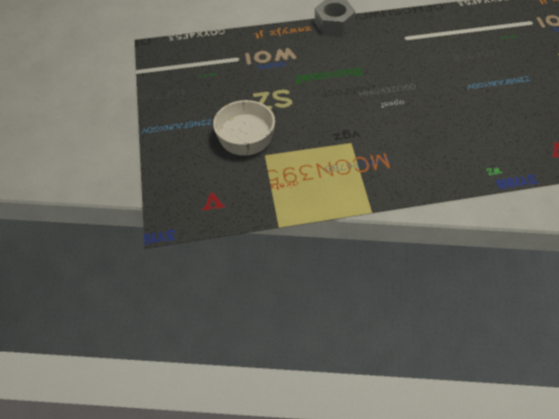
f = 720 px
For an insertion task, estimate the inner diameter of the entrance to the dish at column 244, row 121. roughly 53 mm
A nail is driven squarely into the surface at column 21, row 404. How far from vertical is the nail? roughly 89°
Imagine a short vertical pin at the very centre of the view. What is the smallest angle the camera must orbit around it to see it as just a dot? roughly 38°
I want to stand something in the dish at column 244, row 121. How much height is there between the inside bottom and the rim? roughly 15 mm
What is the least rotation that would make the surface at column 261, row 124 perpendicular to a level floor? roughly 89°
